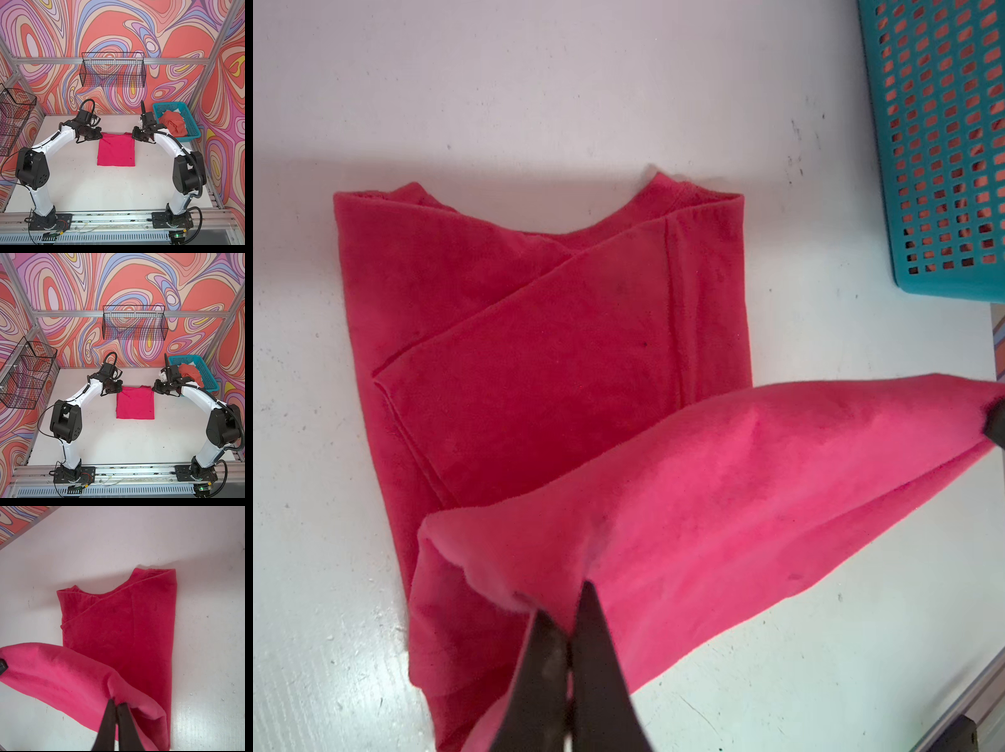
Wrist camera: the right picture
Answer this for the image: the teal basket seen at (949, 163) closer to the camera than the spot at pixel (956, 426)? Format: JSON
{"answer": false}
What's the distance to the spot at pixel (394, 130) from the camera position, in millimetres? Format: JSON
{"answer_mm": 186}
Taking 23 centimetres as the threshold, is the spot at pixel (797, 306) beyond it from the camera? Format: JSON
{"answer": true}
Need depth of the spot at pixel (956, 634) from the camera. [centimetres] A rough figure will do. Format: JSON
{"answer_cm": 50}
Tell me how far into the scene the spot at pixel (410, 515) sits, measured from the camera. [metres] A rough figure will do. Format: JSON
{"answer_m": 0.19}
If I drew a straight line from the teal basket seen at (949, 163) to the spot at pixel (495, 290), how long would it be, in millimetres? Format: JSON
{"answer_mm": 361}
